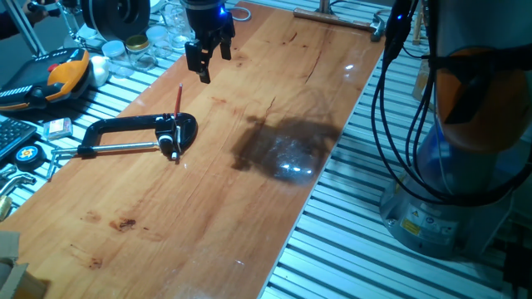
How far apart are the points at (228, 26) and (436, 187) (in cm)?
52.3
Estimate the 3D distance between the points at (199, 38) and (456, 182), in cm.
53.8
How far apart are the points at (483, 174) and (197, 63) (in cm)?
55.3
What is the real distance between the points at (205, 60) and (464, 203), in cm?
54.9
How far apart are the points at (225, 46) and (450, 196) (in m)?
0.541
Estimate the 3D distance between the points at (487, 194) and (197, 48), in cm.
58.3
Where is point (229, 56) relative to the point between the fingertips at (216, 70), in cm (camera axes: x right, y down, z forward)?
2.8, -3.4, 1.3
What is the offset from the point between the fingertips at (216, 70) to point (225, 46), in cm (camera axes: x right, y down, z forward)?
2.0, -5.2, -0.2
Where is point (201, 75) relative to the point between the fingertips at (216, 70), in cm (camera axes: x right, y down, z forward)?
-2.4, 2.1, -5.2
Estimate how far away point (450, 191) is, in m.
0.659
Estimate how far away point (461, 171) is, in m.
0.654
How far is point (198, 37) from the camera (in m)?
0.745
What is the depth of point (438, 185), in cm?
66.7
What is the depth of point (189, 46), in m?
0.728
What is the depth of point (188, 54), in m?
0.741
